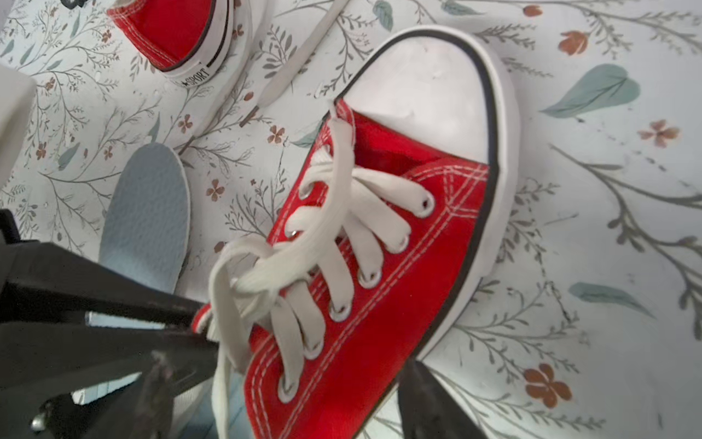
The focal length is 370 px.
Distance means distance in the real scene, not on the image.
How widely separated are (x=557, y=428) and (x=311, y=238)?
0.113m

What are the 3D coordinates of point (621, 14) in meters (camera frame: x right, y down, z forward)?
(0.117, -0.085, 0.176)

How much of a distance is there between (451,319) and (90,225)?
10.84 inches

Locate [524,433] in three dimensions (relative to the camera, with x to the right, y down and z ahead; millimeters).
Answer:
(63, 74, 164)

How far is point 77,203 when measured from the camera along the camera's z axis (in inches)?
11.07

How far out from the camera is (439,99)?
6.19 inches

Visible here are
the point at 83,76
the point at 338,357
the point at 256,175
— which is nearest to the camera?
the point at 338,357

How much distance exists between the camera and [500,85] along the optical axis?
5.94 inches

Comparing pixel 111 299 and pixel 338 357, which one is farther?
pixel 338 357

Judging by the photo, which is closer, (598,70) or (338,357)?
(338,357)

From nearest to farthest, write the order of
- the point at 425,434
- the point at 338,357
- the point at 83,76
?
the point at 425,434 → the point at 338,357 → the point at 83,76

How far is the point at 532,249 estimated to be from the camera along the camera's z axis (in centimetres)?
17.2

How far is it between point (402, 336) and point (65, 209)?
30.4cm

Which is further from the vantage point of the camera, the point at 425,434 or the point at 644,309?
the point at 644,309

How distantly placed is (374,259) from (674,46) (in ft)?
0.485

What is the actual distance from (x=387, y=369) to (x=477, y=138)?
0.089m

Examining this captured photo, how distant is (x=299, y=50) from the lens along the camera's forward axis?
0.228m

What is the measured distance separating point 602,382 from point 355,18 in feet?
0.658

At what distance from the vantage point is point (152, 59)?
0.223 m

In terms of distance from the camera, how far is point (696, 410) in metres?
0.151

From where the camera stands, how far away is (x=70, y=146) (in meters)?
0.300

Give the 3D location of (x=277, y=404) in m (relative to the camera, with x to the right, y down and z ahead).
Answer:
(-0.028, 0.063, 0.140)

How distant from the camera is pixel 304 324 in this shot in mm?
143
